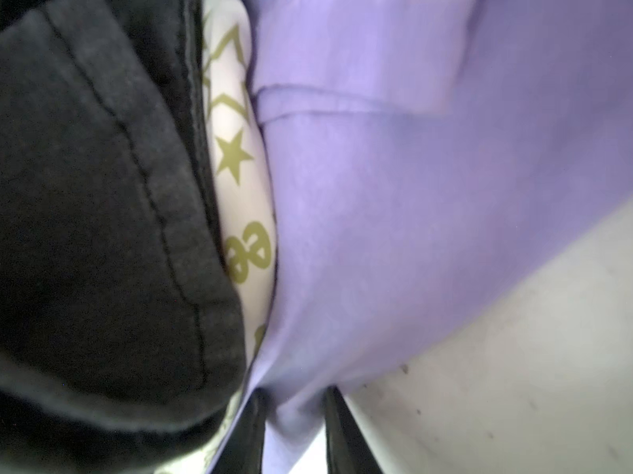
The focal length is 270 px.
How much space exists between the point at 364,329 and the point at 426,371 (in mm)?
28

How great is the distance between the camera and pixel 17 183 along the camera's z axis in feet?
0.19

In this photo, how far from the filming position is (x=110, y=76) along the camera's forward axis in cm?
6.0

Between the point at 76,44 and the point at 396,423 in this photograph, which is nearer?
the point at 76,44

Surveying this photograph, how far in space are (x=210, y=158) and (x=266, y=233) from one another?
23mm

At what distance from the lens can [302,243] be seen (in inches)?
2.56

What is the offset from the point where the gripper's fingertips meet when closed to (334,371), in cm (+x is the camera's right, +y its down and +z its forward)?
(1.4, -1.8, -1.5)

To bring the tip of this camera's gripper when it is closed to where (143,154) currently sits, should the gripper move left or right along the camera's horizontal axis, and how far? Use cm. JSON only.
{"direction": "left", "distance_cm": 3.4}

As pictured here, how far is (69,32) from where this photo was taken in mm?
58

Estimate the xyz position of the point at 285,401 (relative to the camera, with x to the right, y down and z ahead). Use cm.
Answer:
(-1.0, 5.0, 8.2)

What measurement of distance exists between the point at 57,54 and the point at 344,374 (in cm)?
10.5

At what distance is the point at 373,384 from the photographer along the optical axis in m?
0.09

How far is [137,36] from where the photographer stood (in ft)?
0.22

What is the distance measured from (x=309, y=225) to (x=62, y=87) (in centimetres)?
6.5

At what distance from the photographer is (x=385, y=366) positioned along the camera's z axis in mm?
83

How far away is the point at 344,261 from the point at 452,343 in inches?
1.57

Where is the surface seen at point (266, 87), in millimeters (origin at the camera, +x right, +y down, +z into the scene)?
(-13, -34, 66)

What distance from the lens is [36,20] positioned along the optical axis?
0.06 metres

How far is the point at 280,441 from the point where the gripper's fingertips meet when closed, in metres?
0.01

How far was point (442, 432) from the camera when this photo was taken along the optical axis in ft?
0.25

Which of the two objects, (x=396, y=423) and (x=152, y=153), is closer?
(x=152, y=153)

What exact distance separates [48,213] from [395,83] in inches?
3.27

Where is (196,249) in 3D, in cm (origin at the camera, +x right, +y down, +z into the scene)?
(-3.0, 0.3, 6.3)
